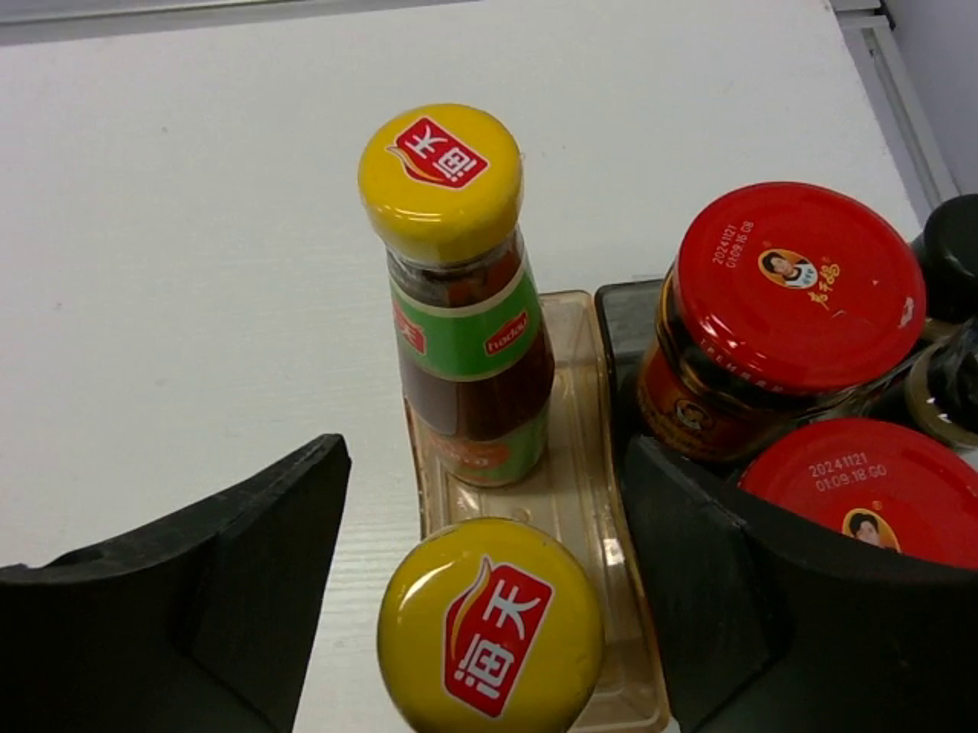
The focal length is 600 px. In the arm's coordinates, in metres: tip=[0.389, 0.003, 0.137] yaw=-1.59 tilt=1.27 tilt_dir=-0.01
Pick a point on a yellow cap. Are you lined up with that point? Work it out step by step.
Yellow cap: pixel (443, 167)
Where the gripper would land if it went straight down: (502, 530)
Error right in the picture ≈ -0.004 m
Error up in the picture ≈ 0.040 m
Picture right, in the arm's axes = (cos(yaw), sin(yaw)) = (cos(-1.59), sin(-1.59)) = (-0.019, -1.000)
Picture up, in the arm's axes = (-sin(yaw), cos(yaw)) = (1.000, -0.019)
Move = error right · picture right + error up · picture up = -0.004 · (-0.019, -1.000) + 0.040 · (1.000, -0.019) = (0.040, 0.003) m
Target = tip + move = (0.389, 0.003) + (0.040, 0.003) = (0.429, 0.006) m
Length of the move = √(0.040² + 0.003²) = 0.040 m
Lined up (within 0.02 m)? 0.040 ≥ 0.02, so no
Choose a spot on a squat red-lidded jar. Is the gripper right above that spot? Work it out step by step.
Squat red-lidded jar: pixel (792, 301)
Where the gripper would land if it went straight down: (502, 530)
Error right in the picture ≈ 0.082 m
Error up in the picture ≈ 0.038 m
Picture right, in the arm's axes = (cos(yaw), sin(yaw)) = (cos(-1.59), sin(-1.59)) = (-0.019, -1.000)
Picture up, in the arm's axes = (-sin(yaw), cos(yaw)) = (1.000, -0.019)
Move = error right · picture right + error up · picture up = 0.082 · (-0.019, -1.000) + 0.038 · (1.000, -0.019) = (0.036, -0.083) m
Target = tip + move = (0.389, 0.003) + (0.036, -0.083) = (0.425, -0.080) m
Length of the move = √(0.036² + (-0.083)²) = 0.090 m
Lined up (within 0.02 m)? 0.090 ≥ 0.02, so no
